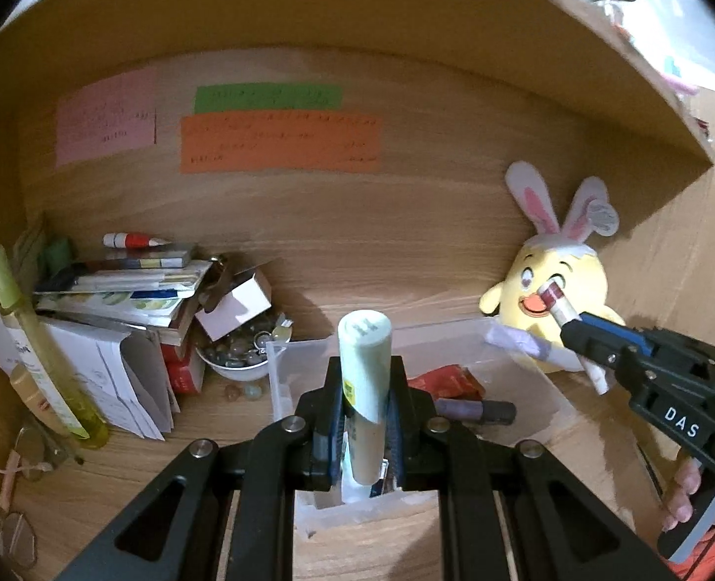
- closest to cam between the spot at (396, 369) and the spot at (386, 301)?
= spot at (396, 369)
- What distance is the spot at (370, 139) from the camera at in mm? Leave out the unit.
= 288
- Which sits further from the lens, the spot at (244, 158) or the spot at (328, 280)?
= spot at (328, 280)
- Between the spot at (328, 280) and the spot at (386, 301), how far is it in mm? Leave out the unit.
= 86
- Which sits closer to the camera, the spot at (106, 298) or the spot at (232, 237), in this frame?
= spot at (106, 298)
